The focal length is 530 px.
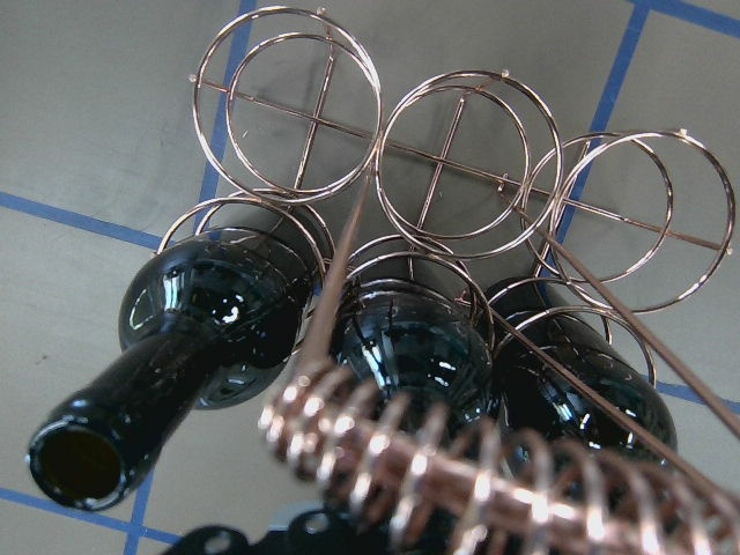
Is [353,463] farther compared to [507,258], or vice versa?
[507,258]

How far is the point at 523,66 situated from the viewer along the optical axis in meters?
0.34

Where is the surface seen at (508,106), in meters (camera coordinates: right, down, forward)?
(0.084, -0.107, 0.343)

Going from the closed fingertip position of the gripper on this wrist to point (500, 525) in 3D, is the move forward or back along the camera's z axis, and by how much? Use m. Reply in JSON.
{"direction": "back", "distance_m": 0.050}

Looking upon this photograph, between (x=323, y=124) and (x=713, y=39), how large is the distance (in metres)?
0.25

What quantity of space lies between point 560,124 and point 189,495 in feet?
1.28

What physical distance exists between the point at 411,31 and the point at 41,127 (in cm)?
25.4

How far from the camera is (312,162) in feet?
1.17

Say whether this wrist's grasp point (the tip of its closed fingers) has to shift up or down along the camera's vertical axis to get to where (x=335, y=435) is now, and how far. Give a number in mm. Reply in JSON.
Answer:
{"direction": "up", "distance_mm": 23}

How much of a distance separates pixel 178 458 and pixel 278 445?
1.085 feet

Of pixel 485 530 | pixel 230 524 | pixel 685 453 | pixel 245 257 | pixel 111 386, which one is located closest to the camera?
pixel 485 530

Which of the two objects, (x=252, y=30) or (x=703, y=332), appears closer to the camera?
(x=252, y=30)

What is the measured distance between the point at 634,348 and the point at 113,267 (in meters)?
0.37

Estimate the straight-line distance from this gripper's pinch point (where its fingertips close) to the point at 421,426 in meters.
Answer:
0.01

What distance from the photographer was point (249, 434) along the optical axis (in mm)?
409

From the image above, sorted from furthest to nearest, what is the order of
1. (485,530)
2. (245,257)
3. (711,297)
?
1. (711,297)
2. (245,257)
3. (485,530)

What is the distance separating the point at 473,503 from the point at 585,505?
24 mm

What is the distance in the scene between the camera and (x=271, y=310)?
0.692 ft

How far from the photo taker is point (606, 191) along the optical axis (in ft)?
1.17

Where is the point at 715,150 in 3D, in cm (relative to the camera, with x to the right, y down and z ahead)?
(22.1, -8.1, 34.8)

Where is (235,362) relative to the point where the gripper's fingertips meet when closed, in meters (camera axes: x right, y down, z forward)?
(-0.064, -0.027, 0.040)

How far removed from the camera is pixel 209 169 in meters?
0.36

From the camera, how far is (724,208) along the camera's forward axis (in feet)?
1.17

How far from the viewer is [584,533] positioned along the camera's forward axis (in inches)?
4.14

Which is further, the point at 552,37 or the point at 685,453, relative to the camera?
the point at 685,453

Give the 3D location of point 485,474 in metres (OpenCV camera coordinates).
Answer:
(0.024, 0.044, 0.117)

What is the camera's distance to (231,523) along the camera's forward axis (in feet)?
1.41
